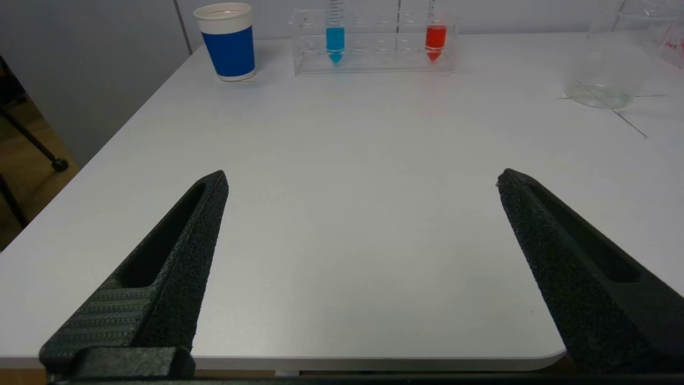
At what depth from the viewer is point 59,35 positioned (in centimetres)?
71.0

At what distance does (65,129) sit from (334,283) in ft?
3.17

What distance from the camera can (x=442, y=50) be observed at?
514 millimetres

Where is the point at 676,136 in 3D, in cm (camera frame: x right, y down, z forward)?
(36.6, -5.8, 37.0)

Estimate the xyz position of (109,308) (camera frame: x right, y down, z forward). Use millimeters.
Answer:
(-45, 23, 67)

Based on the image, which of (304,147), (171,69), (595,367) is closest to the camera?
(595,367)

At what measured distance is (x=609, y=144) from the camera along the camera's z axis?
0.36m

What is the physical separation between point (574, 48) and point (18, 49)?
110.1 centimetres

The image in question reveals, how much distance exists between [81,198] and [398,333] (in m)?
0.32

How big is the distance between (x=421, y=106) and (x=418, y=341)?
0.31 m

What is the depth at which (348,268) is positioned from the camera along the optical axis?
260mm

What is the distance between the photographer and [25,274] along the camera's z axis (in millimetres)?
267

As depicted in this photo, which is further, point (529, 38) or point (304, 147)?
point (529, 38)

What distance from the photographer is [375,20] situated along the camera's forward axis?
639mm

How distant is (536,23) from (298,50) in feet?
1.50

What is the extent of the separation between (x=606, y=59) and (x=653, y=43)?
0.04 meters

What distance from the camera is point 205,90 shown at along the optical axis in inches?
19.79

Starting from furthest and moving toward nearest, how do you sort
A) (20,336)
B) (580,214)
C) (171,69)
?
(171,69)
(580,214)
(20,336)

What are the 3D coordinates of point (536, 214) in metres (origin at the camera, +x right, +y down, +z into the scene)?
(0.056, 0.007, 0.098)

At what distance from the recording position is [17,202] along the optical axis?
147.5 cm

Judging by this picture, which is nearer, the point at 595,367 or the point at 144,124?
the point at 595,367

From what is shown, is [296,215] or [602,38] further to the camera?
[602,38]

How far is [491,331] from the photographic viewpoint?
21.8cm
